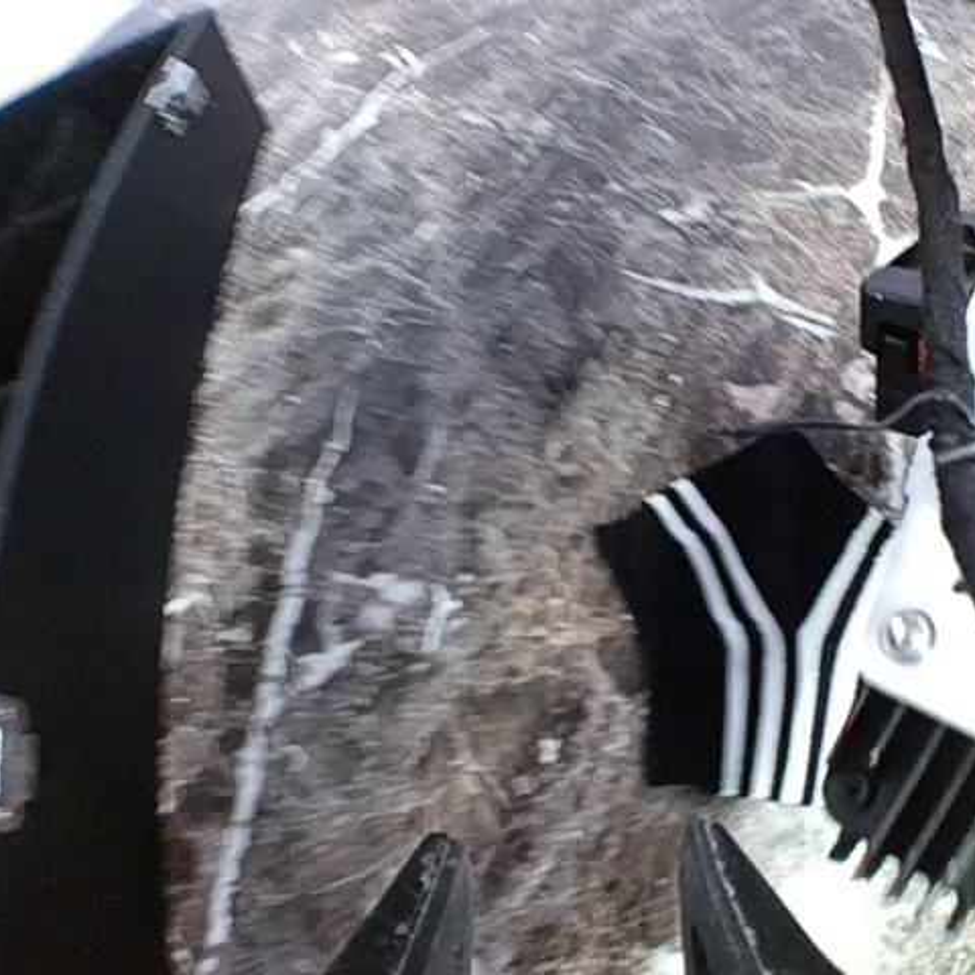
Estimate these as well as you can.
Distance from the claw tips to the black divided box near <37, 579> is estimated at 14 centimetres.
